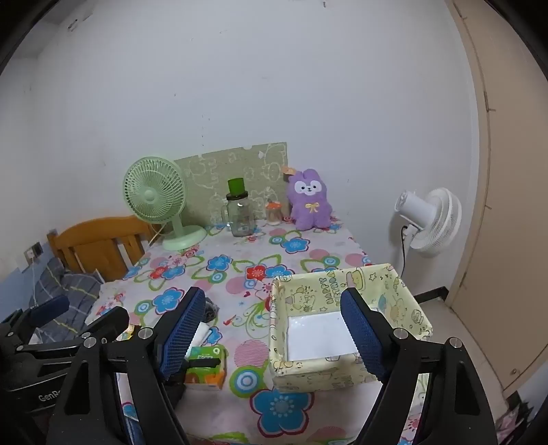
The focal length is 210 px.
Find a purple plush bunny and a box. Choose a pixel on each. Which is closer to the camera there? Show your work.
Purple plush bunny: at (307, 190), depth ≈ 67.4 cm
Box: at (303, 295), depth ≈ 32.4 cm
Compare the depths: 32.4 < 67.4
Answer: box
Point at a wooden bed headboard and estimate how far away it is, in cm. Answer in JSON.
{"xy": [92, 240], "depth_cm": 79.2}
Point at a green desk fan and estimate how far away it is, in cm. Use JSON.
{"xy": [154, 189], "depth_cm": 52.6}
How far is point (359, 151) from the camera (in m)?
0.712
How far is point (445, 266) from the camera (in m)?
0.972
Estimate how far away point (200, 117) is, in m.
0.645
